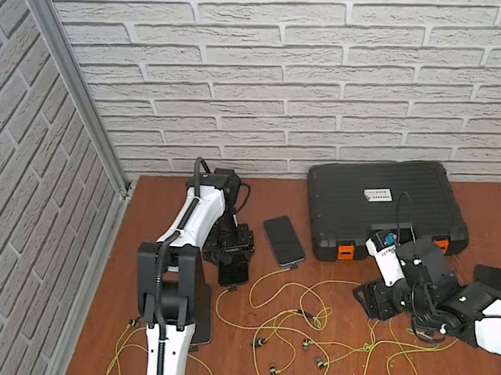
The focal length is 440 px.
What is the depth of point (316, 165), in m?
1.220
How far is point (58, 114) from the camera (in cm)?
96.3
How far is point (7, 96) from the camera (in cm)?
79.5
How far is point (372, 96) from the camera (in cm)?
106.3
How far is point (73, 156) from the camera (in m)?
1.028
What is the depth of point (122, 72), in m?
1.012
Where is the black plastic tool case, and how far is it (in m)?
(418, 200), 1.110 m
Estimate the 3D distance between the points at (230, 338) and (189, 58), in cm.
62.3
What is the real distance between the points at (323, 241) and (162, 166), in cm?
52.2
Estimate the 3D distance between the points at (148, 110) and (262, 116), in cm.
27.9
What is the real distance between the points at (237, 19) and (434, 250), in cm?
63.0
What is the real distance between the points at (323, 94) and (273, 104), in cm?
12.4
